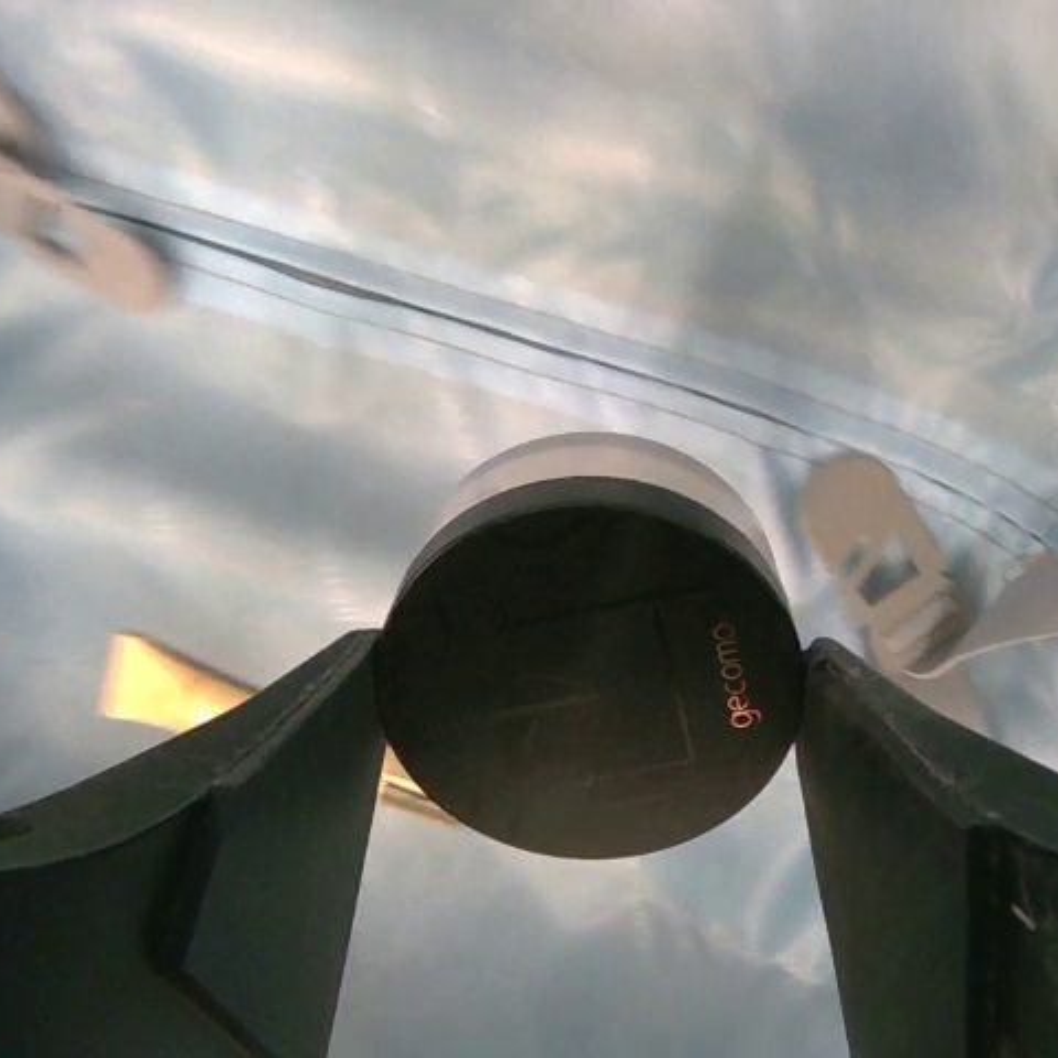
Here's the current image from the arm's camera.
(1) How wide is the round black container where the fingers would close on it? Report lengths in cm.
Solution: around 5.7cm
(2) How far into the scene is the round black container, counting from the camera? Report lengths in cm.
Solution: around 12.9cm
